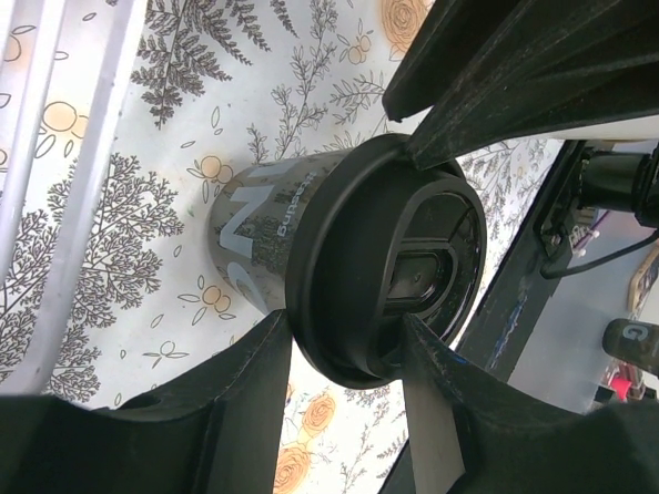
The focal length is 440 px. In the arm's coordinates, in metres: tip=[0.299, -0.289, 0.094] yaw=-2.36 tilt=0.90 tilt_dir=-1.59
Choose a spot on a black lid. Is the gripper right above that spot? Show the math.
Black lid: pixel (378, 249)
Where the gripper would land: (342, 322)
Offset right in the picture ≈ -0.007 m (measured in the arm's xy plane; from this camera angle, the point appears right of the landing spot)
Offset up in the picture ≈ 0.031 m
Picture right, in the arm's axes = (cos(yaw), sin(yaw)) = (cos(-2.36), sin(-2.36)) = (-0.710, -0.704)
Picture up, in the arm's axes = (-sin(yaw), cos(yaw)) = (0.704, -0.710)
Move = offset right × picture right + offset up × picture up = -0.007 × (-0.710, -0.704) + 0.031 × (0.704, -0.710) = (0.027, -0.017) m
Target = tip + move = (0.299, -0.289) + (0.027, -0.017) = (0.326, -0.306) m
Distance to move = √(0.027² + (-0.017)²) = 0.032 m
Lined up (within 0.02 m)? 0.032 ≥ 0.02, so no
